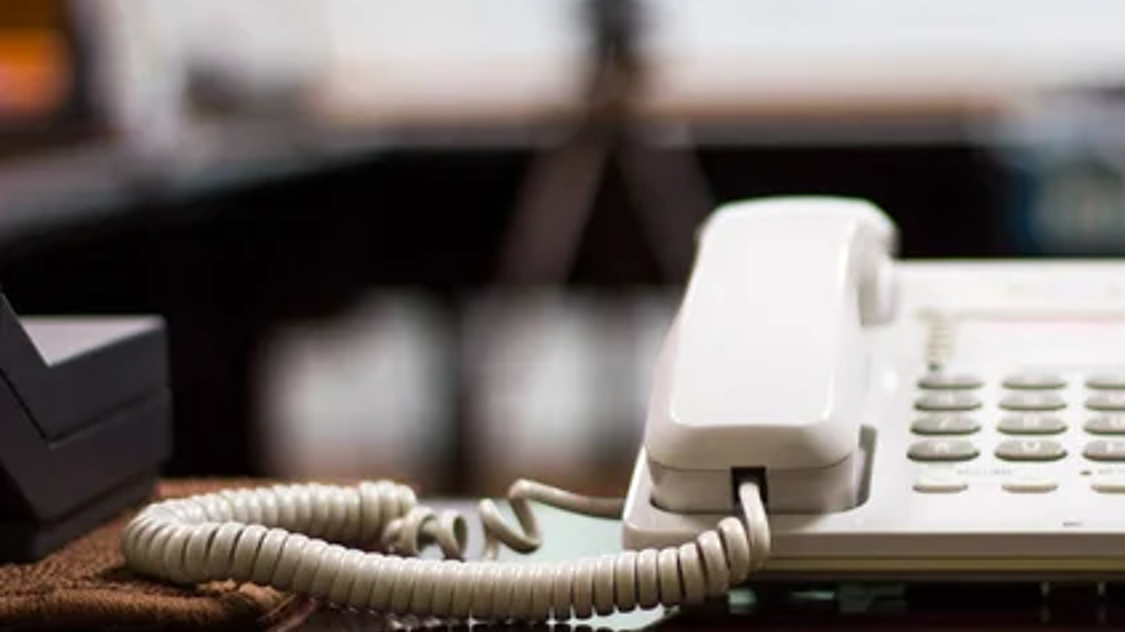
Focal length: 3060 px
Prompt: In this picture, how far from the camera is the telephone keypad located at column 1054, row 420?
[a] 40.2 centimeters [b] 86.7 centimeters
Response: b

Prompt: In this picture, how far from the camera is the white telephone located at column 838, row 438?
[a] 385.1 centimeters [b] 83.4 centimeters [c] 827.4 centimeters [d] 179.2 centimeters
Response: b

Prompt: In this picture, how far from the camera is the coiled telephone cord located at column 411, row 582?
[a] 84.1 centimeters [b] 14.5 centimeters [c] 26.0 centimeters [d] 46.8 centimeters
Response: a

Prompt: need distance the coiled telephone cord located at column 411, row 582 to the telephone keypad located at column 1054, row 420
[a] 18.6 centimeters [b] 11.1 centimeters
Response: a

